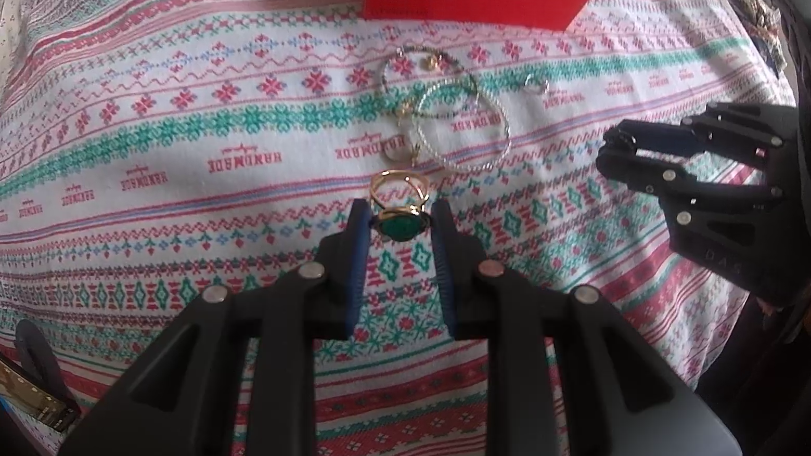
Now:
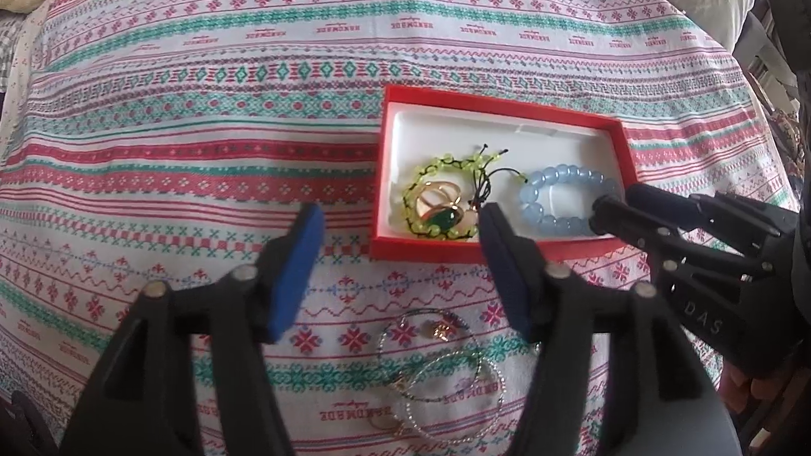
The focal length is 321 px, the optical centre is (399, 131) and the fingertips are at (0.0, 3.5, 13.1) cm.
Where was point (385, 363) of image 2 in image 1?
[391, 92]
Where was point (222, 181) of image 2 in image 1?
out of view
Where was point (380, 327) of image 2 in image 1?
[382, 63]
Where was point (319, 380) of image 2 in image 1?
[331, 117]
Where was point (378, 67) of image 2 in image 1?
out of view
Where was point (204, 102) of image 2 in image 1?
out of view
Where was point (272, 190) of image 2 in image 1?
out of view
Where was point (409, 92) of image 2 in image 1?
out of view
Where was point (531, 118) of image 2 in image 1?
out of view
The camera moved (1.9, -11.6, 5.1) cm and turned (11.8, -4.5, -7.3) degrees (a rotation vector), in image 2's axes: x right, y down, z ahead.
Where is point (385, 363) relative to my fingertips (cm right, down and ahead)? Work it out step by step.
Same point in image 1: (391, 92)
Lens distortion: too large to triangulate
Depth by eye ≈ 14.8 cm
Right of the camera ≈ -0.8 cm
Down from the camera ≈ 13.3 cm
Offset = (right, down, depth) - fingertips = (-0.8, 13.3, 14.8) - (0.0, 3.5, 13.1) = (-0.8, 9.8, 1.7) cm
Would closing now pinch that exact spot? no
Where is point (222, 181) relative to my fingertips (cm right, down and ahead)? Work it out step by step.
Same point in image 1: out of view, so can't triangulate
Depth by eye ≈ 19.2 cm
Right of the camera ≈ -12.0 cm
Down from the camera ≈ 3.4 cm
Offset = (right, down, depth) - fingertips = (-12.0, 3.4, 19.2) - (0.0, 3.5, 13.1) = (-12.0, -0.1, 6.1) cm
Would closing now pinch that exact spot? no
